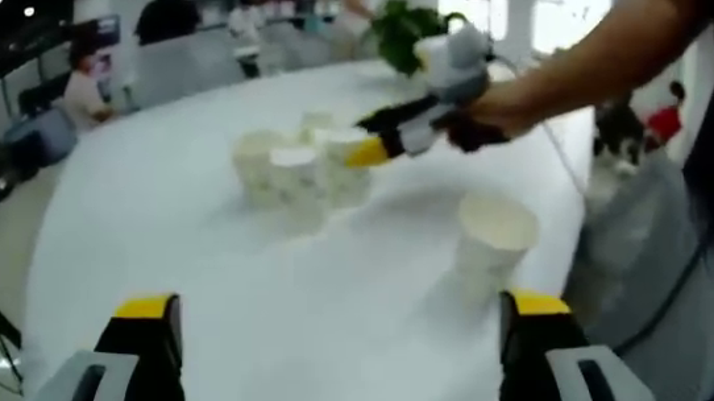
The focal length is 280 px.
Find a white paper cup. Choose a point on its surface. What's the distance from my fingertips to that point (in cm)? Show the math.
Where the fingertips would meet: pixel (327, 285), depth ≈ 12.4 cm
White paper cup: pixel (297, 187), depth ≈ 28.3 cm
Ahead = object depth − fingertip depth = 28.3 − 12.4 = 15.9 cm
Right of the fingertips ≈ -3.4 cm
Down from the fingertips ≈ -3.9 cm
Straight-line distance = √(ahead² + right² + down²) = √(15.9² + (-3.4)² + (-3.9)²) = 16.7 cm
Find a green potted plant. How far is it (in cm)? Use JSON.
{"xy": [399, 27], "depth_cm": 71.4}
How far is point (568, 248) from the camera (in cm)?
24.6
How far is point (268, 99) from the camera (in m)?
0.831
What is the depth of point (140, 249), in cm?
28.2
